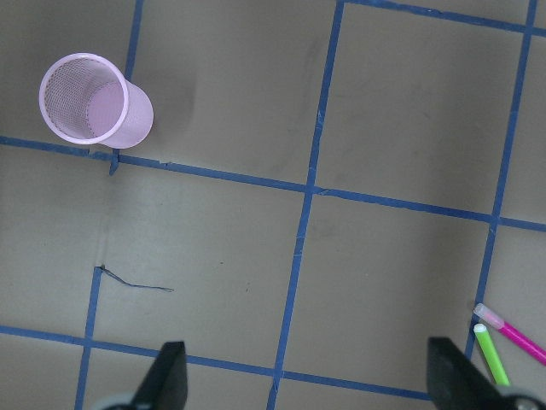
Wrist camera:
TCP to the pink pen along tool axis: 32.8 cm
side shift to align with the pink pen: right 24.8 cm
